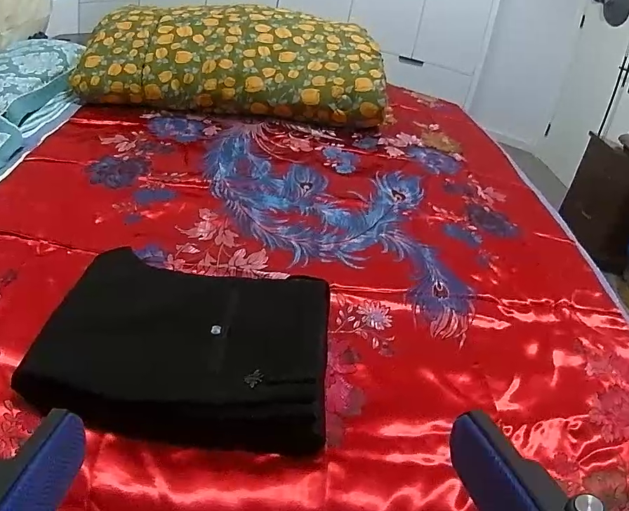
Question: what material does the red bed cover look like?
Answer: shiny satin or silk-like fabric

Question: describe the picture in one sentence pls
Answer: A folded black garment lies on a bed with a shiny red floral cover, with a rolled green and yellow quilt at the far end and gripper fingers at the bottom edge.

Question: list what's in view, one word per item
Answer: bed, bedspread, garment, quilt, pillow, cabinets, door, gripper

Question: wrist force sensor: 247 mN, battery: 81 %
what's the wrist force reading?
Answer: The wrist force sensor reads 247 mN.

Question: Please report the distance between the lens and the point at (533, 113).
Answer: 2.76 metres

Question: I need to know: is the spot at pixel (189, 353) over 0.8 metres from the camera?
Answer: no

